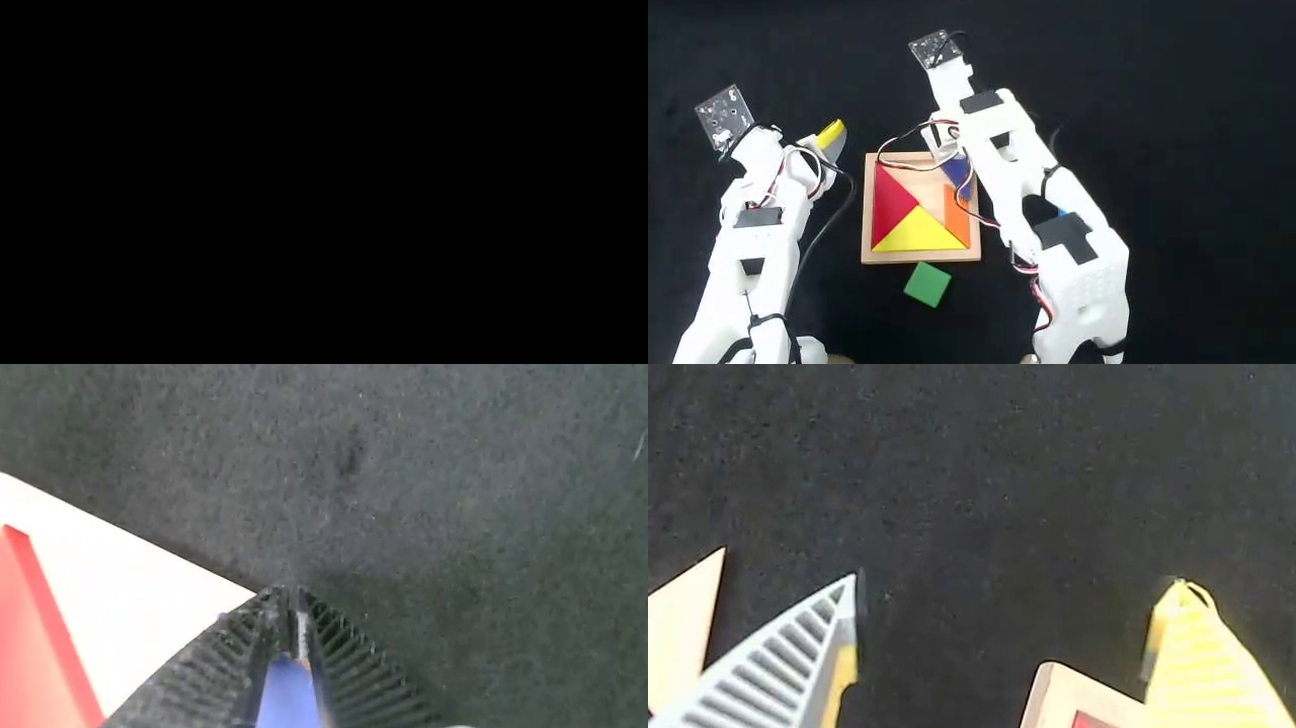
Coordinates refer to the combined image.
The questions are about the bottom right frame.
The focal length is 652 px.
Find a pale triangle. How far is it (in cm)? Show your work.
Position in the image: (673, 625)
Endpoints: (657, 590), (704, 659)
Apparent size = √((704 - 657)² + (659 - 590)²) = 83 px
Physical size ≈ 2.0 cm
Depth = focal length · physical size / apparent size = 652 · 2.0 / 83 = 15.7 cm
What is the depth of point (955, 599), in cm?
18.6
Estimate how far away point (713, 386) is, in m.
0.183
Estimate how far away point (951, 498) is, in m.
0.195
